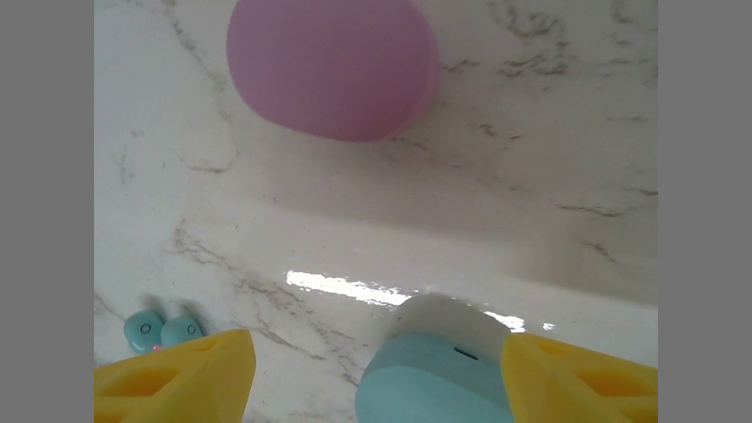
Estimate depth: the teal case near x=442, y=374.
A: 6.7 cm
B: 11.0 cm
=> B
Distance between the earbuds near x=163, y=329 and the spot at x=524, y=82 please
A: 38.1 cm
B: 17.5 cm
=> B
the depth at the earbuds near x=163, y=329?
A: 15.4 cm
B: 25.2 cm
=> A
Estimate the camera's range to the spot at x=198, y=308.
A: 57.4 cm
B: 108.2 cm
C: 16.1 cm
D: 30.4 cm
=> C
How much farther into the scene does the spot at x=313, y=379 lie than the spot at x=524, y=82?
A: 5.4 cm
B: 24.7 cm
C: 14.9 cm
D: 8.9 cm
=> A
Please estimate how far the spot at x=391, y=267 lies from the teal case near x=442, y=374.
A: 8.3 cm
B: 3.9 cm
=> B
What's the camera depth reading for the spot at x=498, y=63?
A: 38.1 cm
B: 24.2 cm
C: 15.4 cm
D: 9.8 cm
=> D
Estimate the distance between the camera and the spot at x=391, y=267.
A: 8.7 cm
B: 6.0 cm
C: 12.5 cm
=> C
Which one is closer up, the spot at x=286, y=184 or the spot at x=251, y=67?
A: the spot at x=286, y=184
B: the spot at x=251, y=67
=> B
